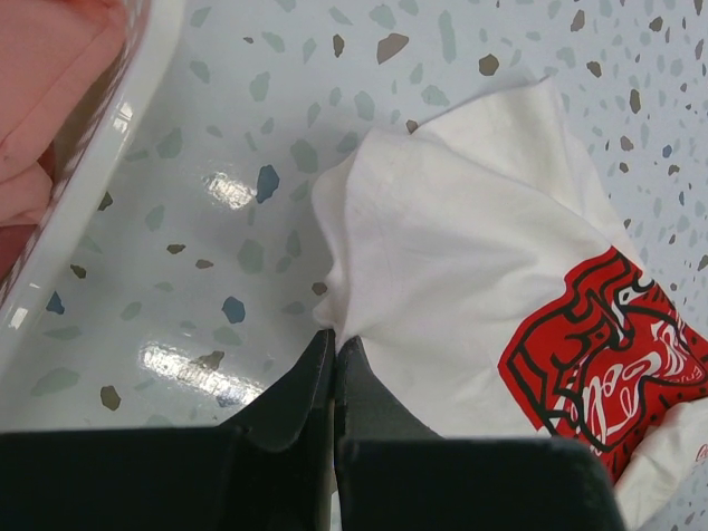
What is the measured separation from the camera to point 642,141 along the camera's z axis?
0.391 meters

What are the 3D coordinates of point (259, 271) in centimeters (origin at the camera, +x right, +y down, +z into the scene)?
(-5.4, 0.4, 24.9)

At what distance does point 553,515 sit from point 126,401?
0.798 feet

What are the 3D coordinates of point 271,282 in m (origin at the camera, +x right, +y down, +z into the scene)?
(-0.047, 0.010, 0.253)

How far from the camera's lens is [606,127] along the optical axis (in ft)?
1.203

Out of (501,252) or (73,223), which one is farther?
(501,252)

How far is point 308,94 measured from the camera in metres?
0.249

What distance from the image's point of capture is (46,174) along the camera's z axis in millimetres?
169

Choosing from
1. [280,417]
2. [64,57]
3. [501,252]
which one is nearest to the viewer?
[280,417]

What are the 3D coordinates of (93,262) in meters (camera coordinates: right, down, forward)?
(-0.127, -0.001, 0.212)

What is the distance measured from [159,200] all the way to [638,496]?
19.66 inches

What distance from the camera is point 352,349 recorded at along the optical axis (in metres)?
0.121

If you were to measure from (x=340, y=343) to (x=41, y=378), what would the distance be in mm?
168

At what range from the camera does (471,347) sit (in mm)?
294

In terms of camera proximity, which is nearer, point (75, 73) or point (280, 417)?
point (280, 417)

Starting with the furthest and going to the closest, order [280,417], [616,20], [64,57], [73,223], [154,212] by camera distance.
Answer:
[616,20], [154,212], [64,57], [73,223], [280,417]

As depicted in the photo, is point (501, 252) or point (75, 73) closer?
point (75, 73)

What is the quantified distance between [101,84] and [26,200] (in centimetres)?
5.8

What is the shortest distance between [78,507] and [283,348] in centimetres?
23.5

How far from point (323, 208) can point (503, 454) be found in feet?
0.606

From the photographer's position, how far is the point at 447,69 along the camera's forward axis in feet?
0.943

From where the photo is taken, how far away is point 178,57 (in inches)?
8.54

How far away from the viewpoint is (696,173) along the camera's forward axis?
0.438 meters
